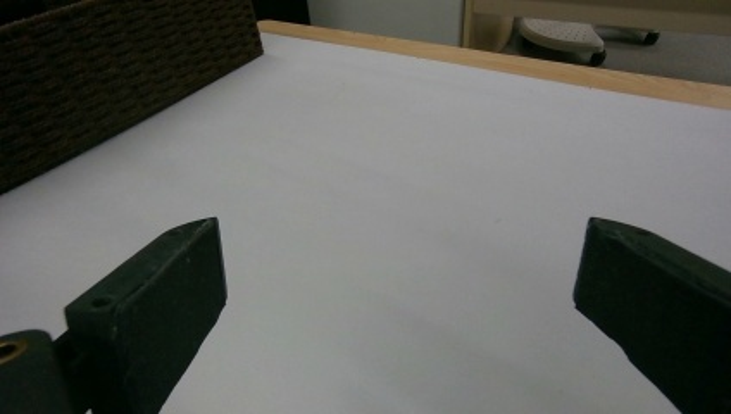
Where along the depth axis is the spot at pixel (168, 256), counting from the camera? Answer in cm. ~7.4 centimeters
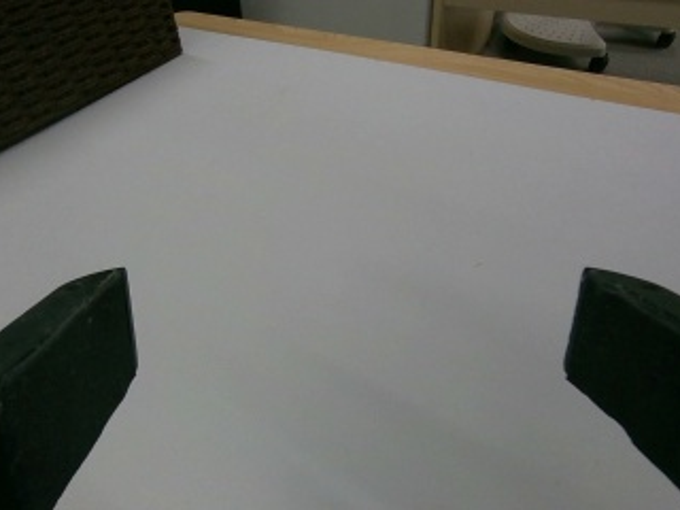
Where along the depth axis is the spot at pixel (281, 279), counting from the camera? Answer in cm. ~26.4 centimeters
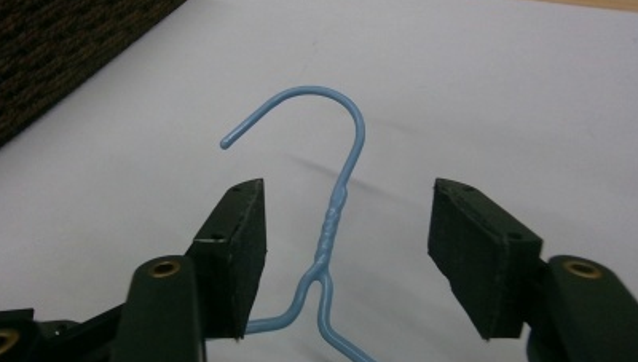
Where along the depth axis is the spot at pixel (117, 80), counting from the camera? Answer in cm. ~28.8 centimeters
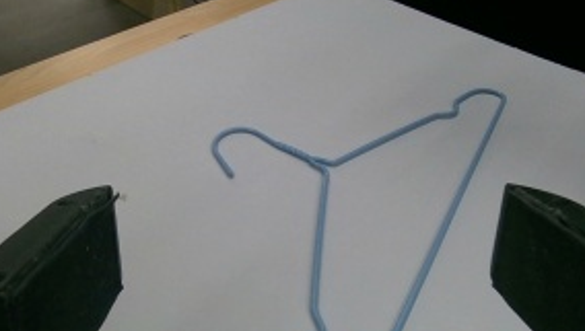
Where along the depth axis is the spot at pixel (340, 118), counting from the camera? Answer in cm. ~42.2 centimeters
